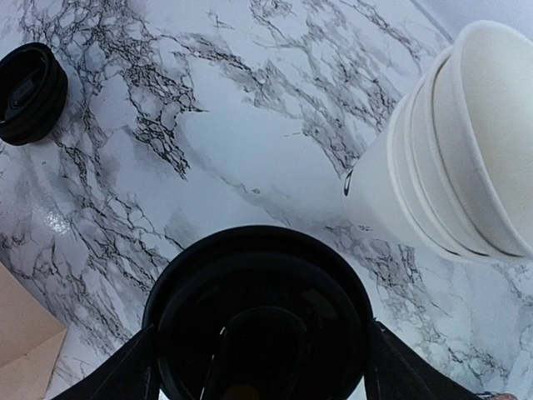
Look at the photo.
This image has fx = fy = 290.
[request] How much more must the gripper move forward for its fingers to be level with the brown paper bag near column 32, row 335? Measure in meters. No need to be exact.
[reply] 0.05 meters
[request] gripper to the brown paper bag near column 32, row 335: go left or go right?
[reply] left
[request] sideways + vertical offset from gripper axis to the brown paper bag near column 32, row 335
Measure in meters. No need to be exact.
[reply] 0.22 meters to the left, then 0.11 meters down
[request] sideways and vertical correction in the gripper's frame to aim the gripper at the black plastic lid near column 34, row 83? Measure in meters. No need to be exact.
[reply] 0.20 meters to the left, then 0.10 meters up
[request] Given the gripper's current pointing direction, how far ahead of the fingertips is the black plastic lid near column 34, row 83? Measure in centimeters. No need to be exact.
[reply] 16 centimeters
